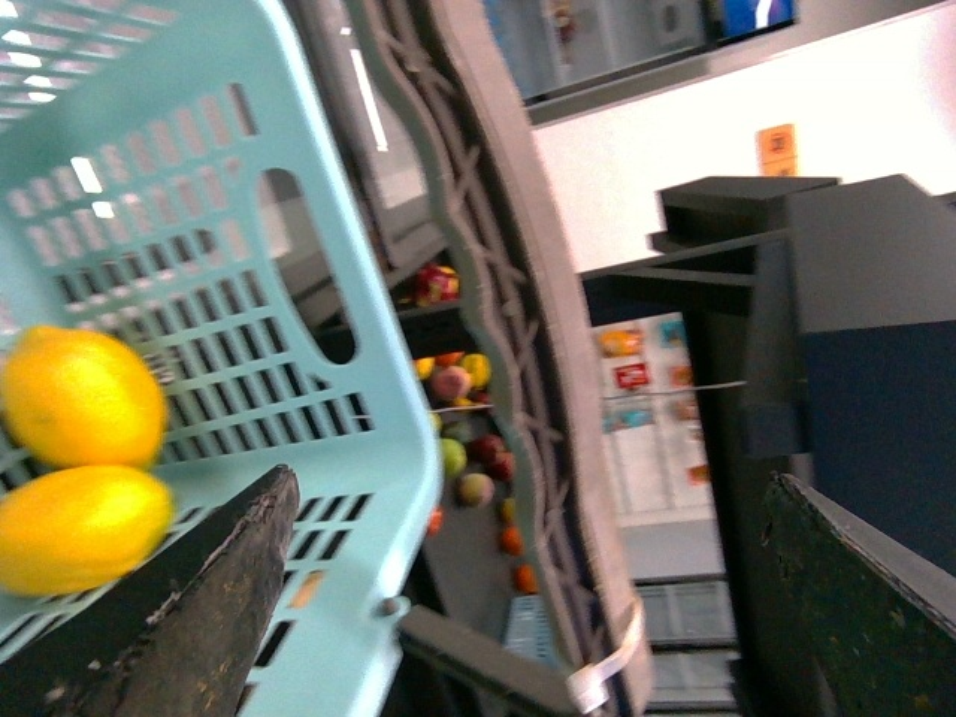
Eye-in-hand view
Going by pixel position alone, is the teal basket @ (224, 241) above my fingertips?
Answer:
yes
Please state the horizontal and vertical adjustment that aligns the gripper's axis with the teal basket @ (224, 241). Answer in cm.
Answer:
14.3 left, 3.0 down
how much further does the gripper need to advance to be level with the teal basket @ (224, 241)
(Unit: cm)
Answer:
22.7
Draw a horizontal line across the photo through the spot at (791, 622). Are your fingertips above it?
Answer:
yes
